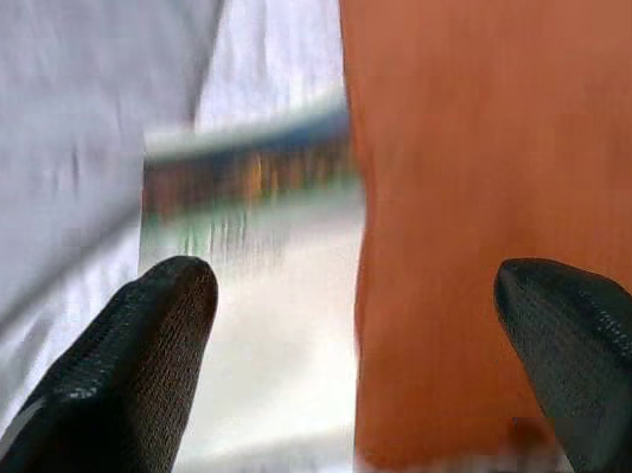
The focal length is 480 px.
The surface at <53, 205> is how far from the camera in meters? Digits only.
0.399
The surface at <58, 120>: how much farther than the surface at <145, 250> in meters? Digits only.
0.122
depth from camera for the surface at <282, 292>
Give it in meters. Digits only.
0.323
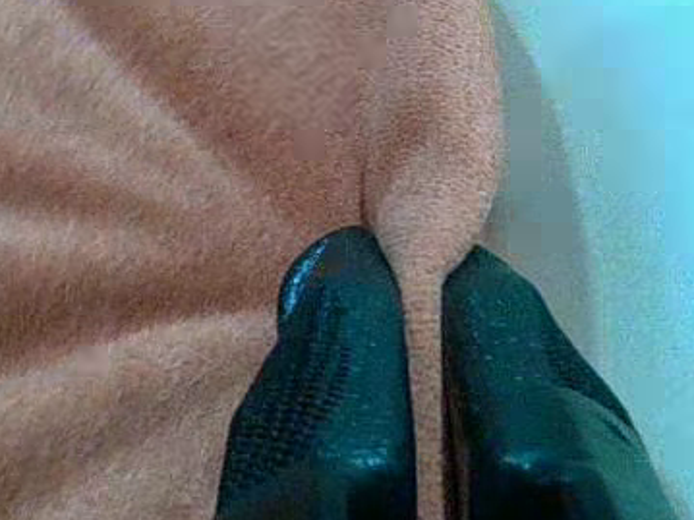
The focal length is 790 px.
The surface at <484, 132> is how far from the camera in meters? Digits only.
0.090
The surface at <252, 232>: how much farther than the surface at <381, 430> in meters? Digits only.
0.036
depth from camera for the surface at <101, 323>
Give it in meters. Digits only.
0.092
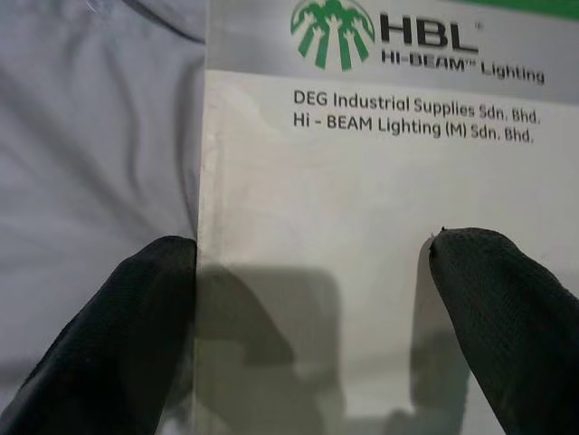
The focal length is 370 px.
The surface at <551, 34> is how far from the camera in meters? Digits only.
0.124
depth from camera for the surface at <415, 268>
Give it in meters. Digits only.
0.105
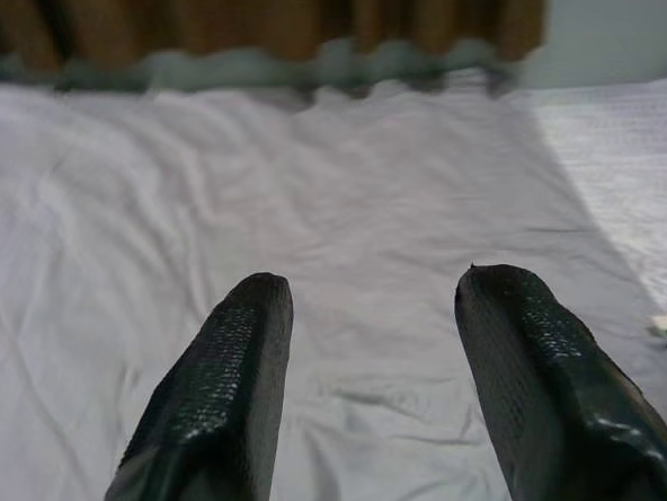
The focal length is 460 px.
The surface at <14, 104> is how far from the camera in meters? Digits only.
0.886
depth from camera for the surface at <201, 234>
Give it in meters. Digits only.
0.595
